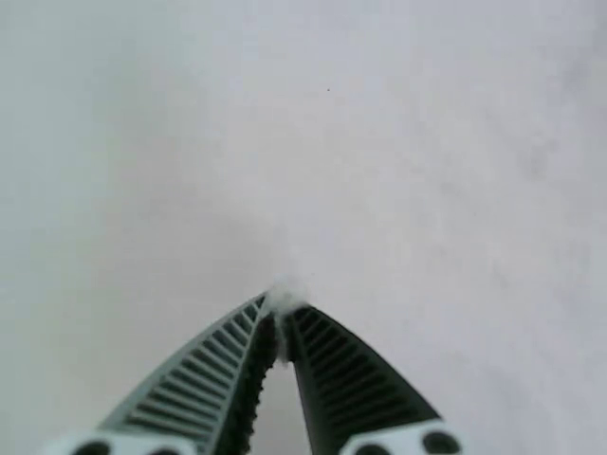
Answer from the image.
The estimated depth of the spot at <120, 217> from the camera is 17.5 cm.
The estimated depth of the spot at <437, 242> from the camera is 14.3 cm.
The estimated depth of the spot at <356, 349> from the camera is 10.4 cm.
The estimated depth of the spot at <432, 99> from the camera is 13.5 cm.
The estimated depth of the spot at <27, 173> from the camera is 18.2 cm.
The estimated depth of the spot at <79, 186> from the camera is 17.7 cm.
